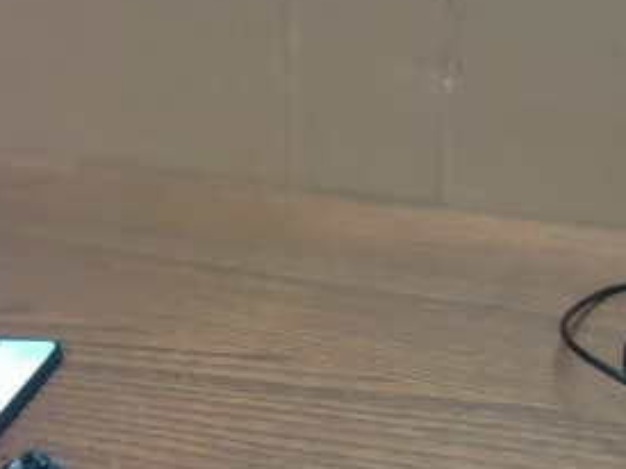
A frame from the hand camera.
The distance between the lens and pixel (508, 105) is 589 millimeters.
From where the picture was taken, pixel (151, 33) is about 710 millimeters away.
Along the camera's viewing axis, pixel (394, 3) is 599 millimeters out.
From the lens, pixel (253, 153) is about 711 millimeters away.
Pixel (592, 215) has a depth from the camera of 591 millimeters.
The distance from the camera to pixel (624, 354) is 423 millimeters.
